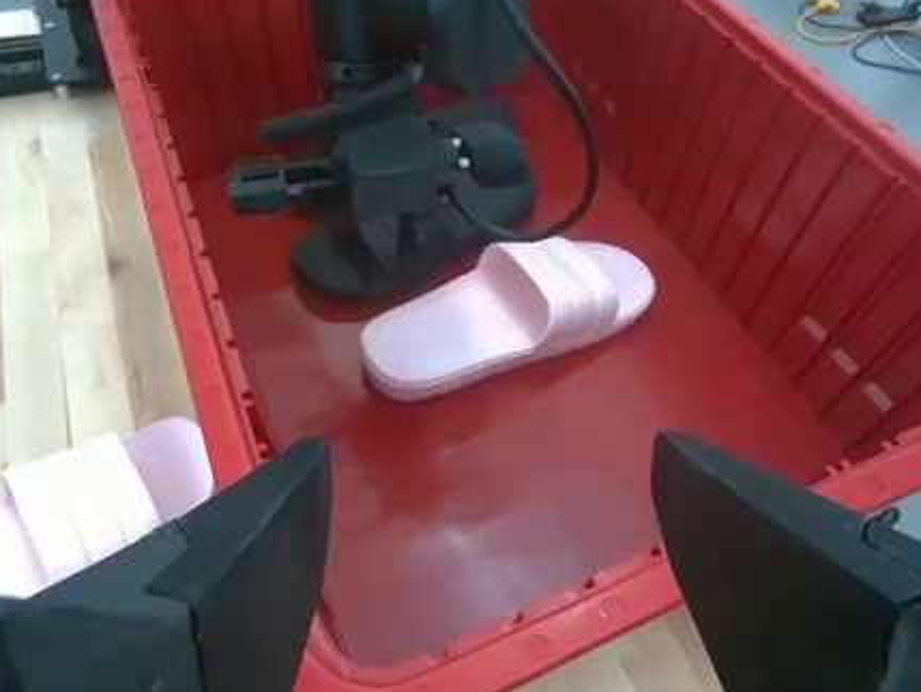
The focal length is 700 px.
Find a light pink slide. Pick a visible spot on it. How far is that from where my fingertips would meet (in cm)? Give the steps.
Where the fingertips would meet: pixel (497, 456), depth ≈ 10.9 cm
Light pink slide: pixel (516, 314), depth ≈ 55.5 cm
Ahead = object depth - fingertip depth = 55.5 - 10.9 = 44.6 cm
Right of the fingertips ≈ 5.8 cm
Down from the fingertips ≈ -3.6 cm
Total distance = sqrt(ahead^2 + right^2 + down^2) = sqrt(44.6^2 + 5.8^2 + (-3.6)^2) = 45.1 cm
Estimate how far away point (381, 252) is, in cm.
57.3
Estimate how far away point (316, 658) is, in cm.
25.1
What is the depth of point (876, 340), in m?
0.466
